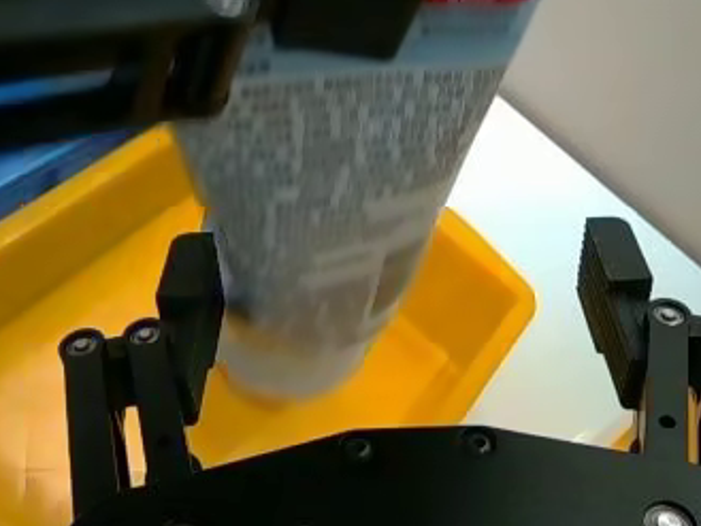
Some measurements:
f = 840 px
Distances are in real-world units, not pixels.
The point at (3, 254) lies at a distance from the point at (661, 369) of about 9.5 inches.
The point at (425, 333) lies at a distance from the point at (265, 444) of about 4.3 inches.
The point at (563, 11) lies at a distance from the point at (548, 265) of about 6.7 inches.
